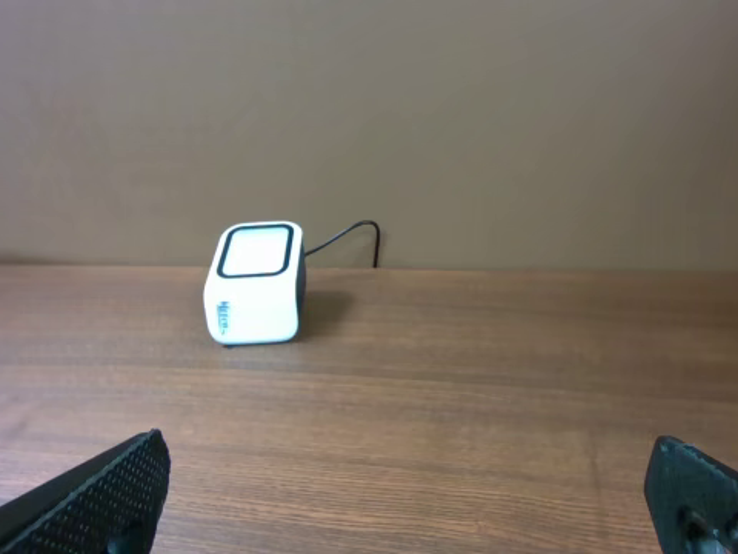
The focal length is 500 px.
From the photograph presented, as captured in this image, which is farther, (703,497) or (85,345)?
(85,345)

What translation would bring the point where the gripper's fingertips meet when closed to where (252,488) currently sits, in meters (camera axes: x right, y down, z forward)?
(-0.083, 0.105, 0.240)

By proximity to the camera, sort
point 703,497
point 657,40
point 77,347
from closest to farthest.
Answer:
point 703,497
point 657,40
point 77,347

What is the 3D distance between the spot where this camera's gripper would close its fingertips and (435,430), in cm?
29.0

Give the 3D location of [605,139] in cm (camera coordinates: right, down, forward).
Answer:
(26.0, -15.1, 52.6)

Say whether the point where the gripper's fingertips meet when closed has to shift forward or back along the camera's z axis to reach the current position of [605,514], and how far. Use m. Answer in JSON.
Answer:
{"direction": "forward", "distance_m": 0.193}

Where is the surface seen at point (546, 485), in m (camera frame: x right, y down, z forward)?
(0.115, 0.134, 0.312)

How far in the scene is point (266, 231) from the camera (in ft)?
1.79

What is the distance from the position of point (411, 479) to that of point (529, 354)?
178 millimetres

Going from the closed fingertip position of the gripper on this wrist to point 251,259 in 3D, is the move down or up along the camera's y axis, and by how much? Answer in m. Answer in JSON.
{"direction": "up", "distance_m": 0.052}

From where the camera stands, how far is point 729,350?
424mm

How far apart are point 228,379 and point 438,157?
0.33 metres

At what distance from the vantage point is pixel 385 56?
53.7 centimetres

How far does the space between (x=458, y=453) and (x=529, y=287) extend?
0.28 m

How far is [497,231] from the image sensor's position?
23.57 inches

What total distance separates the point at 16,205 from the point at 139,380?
432 mm

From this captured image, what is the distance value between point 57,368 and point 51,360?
0.02m

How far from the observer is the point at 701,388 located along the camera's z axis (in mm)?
383

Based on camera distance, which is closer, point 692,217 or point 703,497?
point 703,497

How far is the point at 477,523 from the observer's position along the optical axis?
29.3 centimetres

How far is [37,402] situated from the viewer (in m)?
0.45

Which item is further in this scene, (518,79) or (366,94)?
(366,94)

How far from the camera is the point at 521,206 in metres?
0.58

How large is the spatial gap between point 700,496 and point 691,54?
550 mm

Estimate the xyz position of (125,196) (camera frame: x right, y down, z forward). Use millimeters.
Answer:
(-321, -107, 684)

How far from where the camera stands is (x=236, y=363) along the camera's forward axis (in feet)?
1.56

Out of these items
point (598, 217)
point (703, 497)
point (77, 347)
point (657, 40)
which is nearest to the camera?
point (703, 497)
